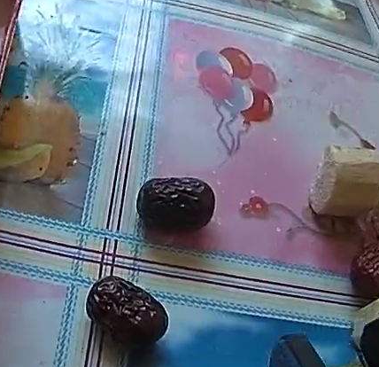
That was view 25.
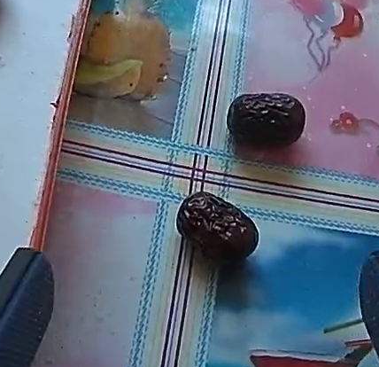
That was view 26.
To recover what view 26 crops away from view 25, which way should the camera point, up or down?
up
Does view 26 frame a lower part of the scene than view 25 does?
yes
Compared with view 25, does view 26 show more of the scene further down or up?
down
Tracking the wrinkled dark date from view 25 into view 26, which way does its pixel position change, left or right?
right
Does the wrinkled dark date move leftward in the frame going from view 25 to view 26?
no
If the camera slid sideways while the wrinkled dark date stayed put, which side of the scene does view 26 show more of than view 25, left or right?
left
